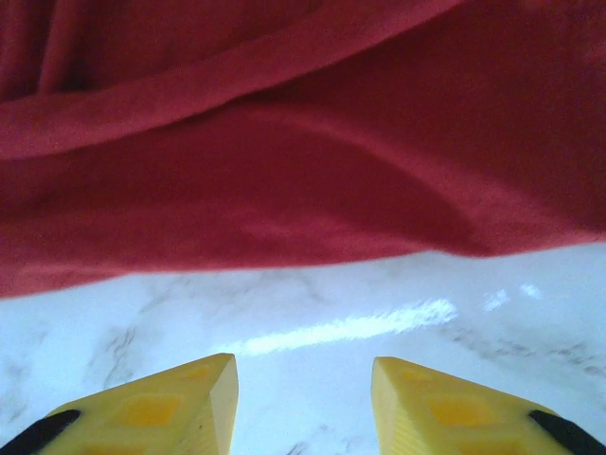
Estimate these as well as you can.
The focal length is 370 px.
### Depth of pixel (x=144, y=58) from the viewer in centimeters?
14.9 centimetres

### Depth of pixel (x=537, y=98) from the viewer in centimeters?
12.9 centimetres

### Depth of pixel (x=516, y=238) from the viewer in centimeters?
13.6 centimetres

